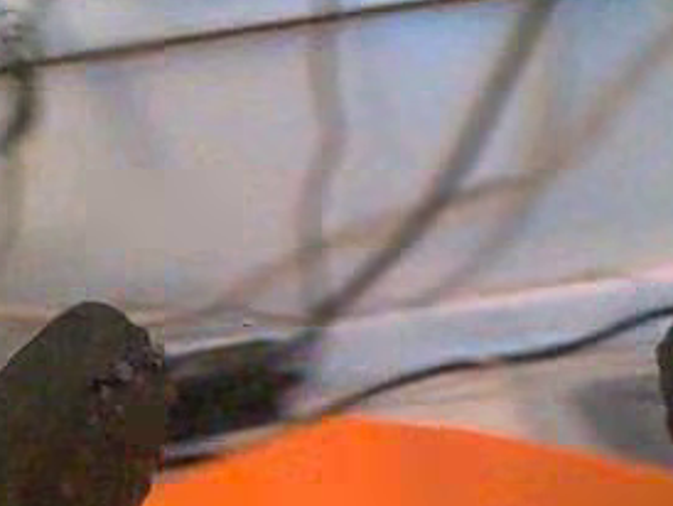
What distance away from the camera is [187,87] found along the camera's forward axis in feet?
1.78

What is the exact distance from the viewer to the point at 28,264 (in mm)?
564

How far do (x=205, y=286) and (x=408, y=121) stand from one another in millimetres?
147

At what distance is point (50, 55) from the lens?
54.0 centimetres

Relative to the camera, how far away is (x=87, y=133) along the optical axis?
0.55 meters

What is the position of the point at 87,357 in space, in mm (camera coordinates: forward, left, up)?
(88, 22, -9)

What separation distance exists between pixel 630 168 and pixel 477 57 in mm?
104

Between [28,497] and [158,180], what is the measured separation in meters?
0.49

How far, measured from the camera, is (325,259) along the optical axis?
556 mm

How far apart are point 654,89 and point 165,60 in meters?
0.26

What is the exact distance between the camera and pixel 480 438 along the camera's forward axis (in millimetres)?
318

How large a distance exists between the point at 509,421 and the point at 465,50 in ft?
0.65

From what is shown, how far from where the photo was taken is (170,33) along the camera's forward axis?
0.53 meters

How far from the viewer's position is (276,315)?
55.8 cm

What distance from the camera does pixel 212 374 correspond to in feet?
1.71

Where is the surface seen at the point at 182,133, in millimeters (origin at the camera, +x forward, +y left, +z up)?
(549, 85, 65)

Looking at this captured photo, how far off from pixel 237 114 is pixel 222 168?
3.1cm

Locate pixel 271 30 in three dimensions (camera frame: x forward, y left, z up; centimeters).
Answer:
(53.7, 3.6, 11.9)
